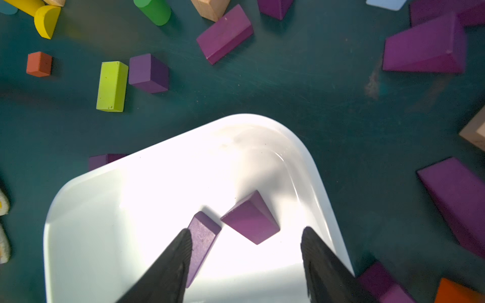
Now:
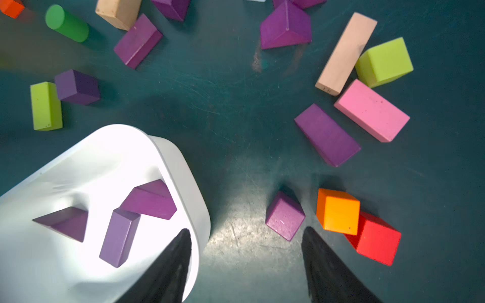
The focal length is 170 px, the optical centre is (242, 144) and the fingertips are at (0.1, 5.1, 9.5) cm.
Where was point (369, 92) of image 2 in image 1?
out of view
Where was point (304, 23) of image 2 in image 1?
[459, 46]
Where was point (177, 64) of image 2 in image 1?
[264, 69]
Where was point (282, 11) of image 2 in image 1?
[441, 27]
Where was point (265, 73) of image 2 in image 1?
[382, 101]
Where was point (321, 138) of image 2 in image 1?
[468, 213]
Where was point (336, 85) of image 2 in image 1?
out of view
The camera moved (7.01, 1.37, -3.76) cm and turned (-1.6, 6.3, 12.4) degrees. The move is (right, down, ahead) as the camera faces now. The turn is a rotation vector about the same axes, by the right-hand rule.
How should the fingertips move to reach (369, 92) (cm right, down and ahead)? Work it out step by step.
In image 1: out of view, so can't triangulate
Depth by eye ≈ 16.8 cm
Right of the camera ≈ 12.6 cm
Down from the camera ≈ -4.8 cm
Offset = (right, down, depth) - fingertips = (12.6, -4.8, 16.8) - (0.1, 5.1, 9.5) = (12.5, -9.9, 7.3) cm
Between the fingers? no
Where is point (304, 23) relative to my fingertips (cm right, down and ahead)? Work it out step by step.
In image 1: (459, 46)
Lens distortion: small
With the camera's turn undone = (459, 46) rotated by (1.6, -6.3, -12.4) degrees = (396, 13)
Shift in x = 396 - 304 = 92 px
Pixels from centre = 396 - 242 = 154 px
Depth = (focal length · move right - pixels from centre · move ahead) / shift = (170 · 7.01 - 154 · (-3.76)) / 92 = (1191.7 - (-579.04)) / 92 = 1770.74 / 92 = 19.2 cm
Right of the camera ≈ 7.0 cm
Down from the camera ≈ -12.7 cm
Offset = (right, down, depth) - fingertips = (7.0, -12.7, 19.2) - (0.1, 5.1, 9.5) = (6.9, -17.8, 9.7) cm
Between the fingers? no
